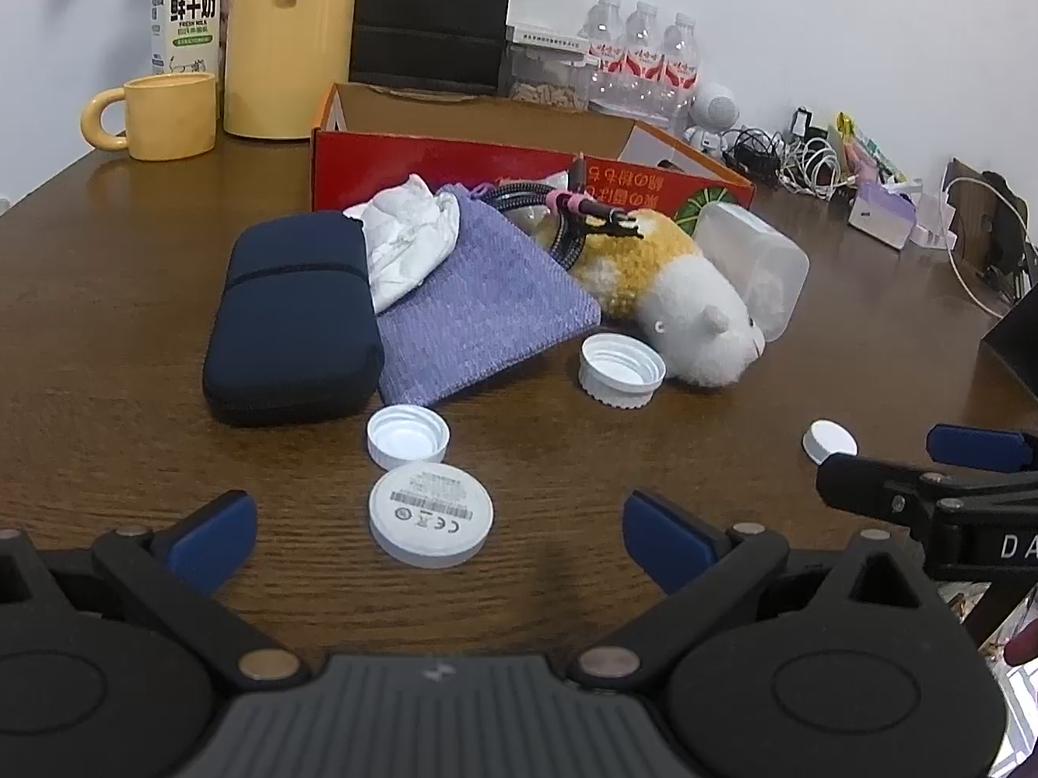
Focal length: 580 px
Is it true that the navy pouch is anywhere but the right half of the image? yes
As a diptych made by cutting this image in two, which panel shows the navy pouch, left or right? left
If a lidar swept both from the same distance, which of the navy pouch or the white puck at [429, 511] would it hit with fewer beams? the white puck
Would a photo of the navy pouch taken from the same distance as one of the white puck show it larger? yes
